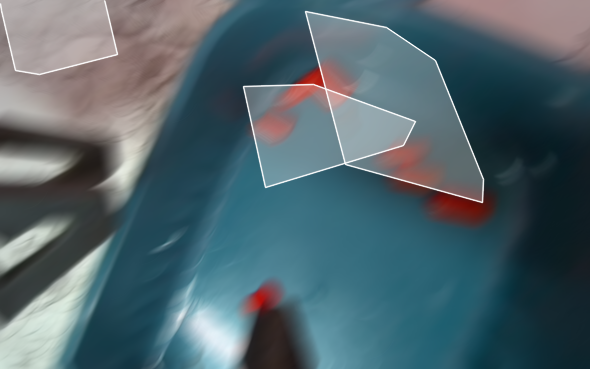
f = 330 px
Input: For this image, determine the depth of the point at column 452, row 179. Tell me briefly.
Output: 16.8 cm, roughly.
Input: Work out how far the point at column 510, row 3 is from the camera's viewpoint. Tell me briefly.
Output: Estimated at 16.3 cm.
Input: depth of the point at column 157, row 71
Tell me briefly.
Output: About 19.7 cm.
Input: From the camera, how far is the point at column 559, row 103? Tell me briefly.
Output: 11.3 cm from the camera.
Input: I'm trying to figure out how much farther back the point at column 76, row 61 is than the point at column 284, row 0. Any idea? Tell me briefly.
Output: About 8.9 cm.
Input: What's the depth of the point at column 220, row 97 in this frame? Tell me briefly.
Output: Roughly 14.5 cm from the viewpoint.
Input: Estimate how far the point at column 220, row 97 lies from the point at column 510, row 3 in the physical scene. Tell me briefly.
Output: Estimated: 15.0 cm.
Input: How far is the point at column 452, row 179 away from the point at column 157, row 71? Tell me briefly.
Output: It's about 17.7 cm.
